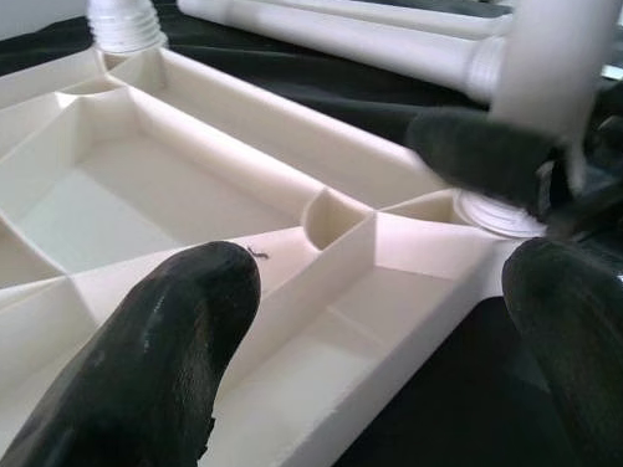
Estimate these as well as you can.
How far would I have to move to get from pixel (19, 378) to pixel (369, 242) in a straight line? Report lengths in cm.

14.5 centimeters

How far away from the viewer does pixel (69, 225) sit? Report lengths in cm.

25.8 centimeters

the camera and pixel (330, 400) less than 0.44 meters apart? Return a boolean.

true

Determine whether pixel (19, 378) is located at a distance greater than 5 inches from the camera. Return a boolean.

true

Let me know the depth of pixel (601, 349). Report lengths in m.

0.068 meters

